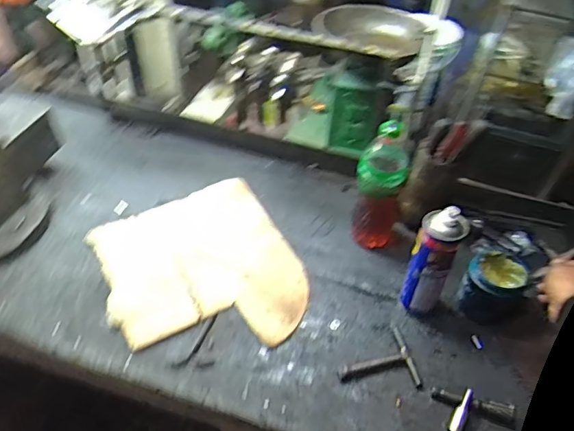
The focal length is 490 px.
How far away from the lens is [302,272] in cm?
91.9

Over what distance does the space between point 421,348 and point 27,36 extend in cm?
203.7

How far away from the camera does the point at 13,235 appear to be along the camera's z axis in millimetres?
912

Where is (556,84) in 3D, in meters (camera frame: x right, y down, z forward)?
(0.463, -0.226, 0.847)

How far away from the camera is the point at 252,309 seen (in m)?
0.847

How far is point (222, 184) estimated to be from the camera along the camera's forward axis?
1.047 m

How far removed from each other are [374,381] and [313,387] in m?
0.097

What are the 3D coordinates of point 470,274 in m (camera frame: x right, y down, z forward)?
(0.307, 0.099, 0.827)

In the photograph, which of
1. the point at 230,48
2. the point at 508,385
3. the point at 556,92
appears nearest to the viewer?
the point at 508,385

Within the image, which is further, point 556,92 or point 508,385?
point 556,92

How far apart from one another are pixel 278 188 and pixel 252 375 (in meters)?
0.435

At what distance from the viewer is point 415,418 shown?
0.741 m

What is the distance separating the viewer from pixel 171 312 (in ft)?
2.730

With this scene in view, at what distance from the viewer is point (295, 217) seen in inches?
40.39

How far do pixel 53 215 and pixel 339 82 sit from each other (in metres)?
0.654

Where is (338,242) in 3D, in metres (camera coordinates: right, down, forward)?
(0.101, 0.053, 0.971)

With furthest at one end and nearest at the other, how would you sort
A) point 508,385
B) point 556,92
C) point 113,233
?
point 113,233
point 556,92
point 508,385

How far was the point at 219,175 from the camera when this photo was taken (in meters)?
1.073

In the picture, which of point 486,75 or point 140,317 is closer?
point 140,317

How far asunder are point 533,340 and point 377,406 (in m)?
0.295

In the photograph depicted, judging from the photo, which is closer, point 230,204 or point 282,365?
point 282,365

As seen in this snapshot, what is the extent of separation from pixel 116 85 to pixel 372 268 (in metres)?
0.686

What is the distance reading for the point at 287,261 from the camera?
3.091 ft
